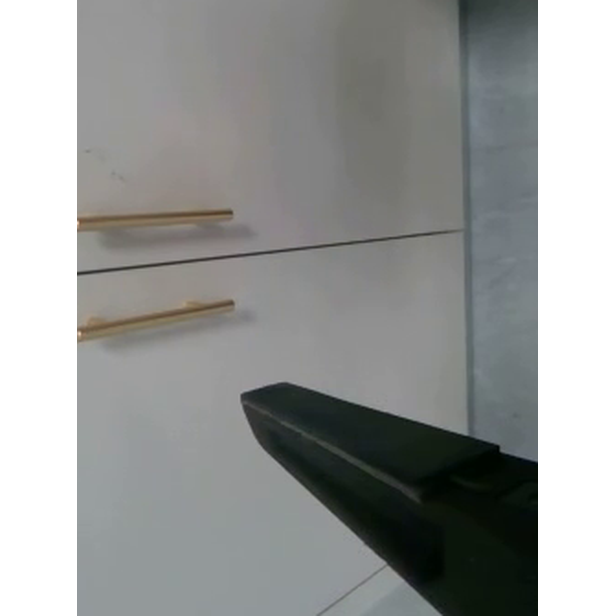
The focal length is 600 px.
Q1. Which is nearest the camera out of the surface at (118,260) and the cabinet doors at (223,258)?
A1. The surface at (118,260).

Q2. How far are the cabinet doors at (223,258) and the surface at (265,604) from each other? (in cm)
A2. 33.6 cm.

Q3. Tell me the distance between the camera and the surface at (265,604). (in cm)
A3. 61.6 cm.

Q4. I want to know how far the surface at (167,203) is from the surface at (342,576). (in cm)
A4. 45.4 cm.

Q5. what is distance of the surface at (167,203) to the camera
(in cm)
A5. 48.6 cm.

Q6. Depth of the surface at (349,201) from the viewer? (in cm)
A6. 65.2 cm.

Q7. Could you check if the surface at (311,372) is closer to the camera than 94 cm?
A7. Yes.

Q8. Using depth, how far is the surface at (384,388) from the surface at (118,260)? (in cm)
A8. 37.7 cm.

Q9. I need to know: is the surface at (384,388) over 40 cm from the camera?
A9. Yes.

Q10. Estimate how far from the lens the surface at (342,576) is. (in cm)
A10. 69.4 cm.

